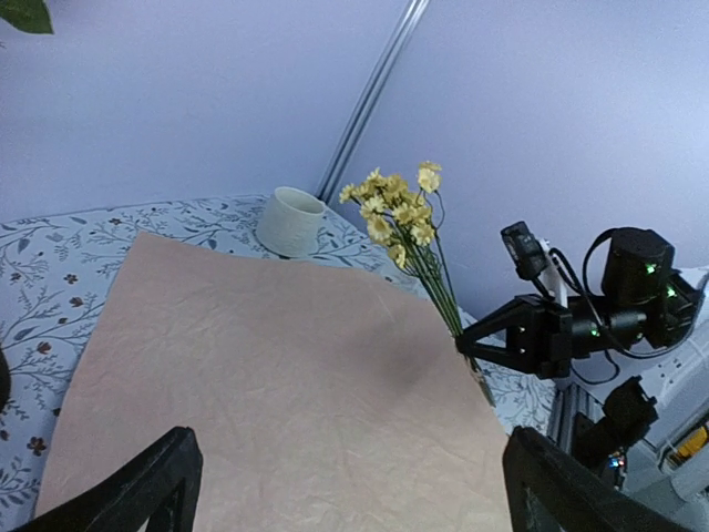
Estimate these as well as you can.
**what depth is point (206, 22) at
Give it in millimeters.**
431 millimeters

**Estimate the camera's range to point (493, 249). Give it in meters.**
0.749 meters

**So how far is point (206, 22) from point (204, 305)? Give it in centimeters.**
38.9 centimeters

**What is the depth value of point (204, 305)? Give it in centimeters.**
43.3 centimeters

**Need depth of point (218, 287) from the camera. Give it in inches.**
18.6 inches

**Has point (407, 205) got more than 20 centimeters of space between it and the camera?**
yes

